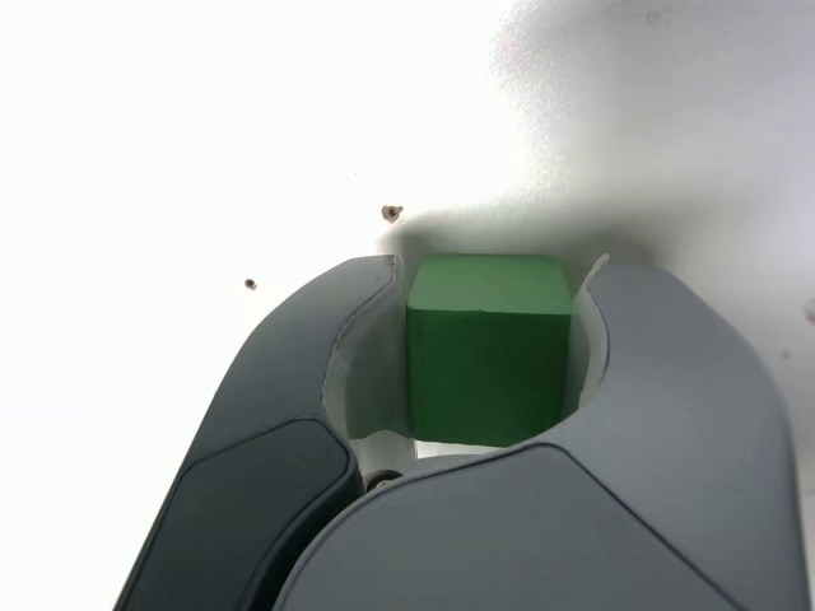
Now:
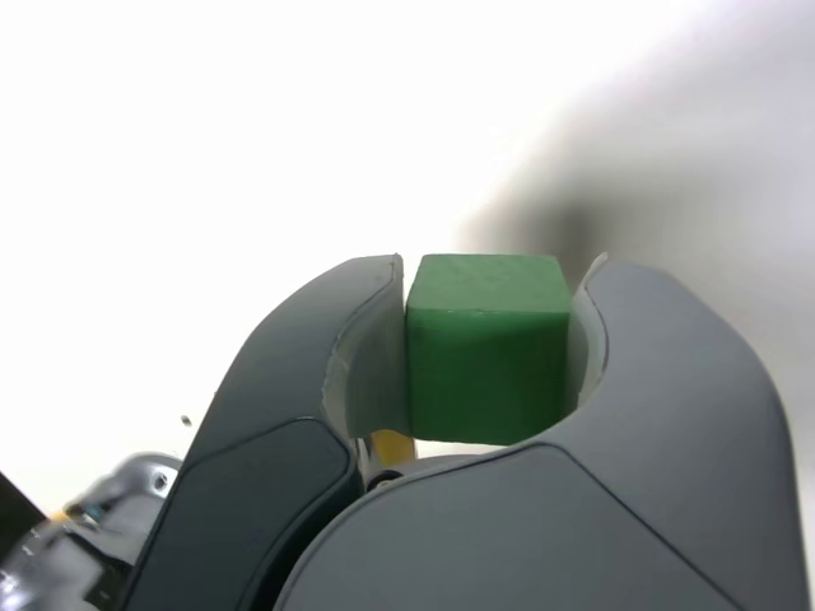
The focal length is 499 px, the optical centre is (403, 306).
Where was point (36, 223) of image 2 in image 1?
out of view
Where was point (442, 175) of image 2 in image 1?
out of view
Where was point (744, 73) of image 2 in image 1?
out of view
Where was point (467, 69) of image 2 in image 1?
out of view
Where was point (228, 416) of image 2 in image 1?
on the gripper
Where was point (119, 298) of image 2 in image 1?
out of view
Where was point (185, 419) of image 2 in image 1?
out of view
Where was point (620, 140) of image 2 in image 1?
out of view
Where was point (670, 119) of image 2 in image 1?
out of view
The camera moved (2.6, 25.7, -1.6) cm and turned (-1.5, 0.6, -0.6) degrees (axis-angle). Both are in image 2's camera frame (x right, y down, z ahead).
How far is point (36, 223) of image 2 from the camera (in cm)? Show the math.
Same point in image 1: out of view, so can't triangulate
Depth by eye ≈ 33.2 cm
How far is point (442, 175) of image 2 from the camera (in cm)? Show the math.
Same point in image 1: out of view, so can't triangulate
Depth by eye ≈ 26.8 cm
